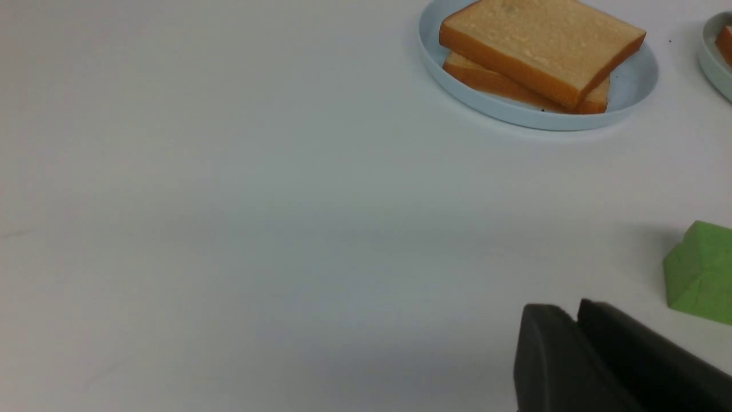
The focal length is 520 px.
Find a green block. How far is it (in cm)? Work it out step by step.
Location: (700, 272)
Endpoints: (697, 221), (697, 316)
Span in pixels = 316 - 221 = 95 px
Real span ≈ 4.8 cm
Depth = focal length × real span / span in pixels = 520 × 4.8 / 95 = 26.3 cm
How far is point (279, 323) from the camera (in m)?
0.237
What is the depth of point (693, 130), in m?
0.368
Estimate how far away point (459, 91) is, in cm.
36.0
